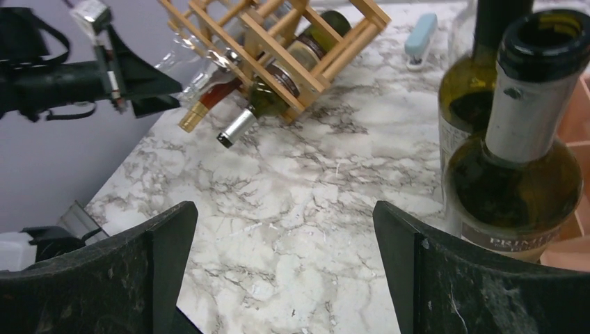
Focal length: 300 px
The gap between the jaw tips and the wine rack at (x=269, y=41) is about 25.1 cm.
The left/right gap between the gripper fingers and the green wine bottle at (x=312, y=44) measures 3.2 cm to the right.
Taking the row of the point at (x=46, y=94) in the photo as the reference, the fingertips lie below it.
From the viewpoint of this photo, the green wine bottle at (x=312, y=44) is 48.5 cm away.
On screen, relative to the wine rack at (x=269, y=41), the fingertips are lower.
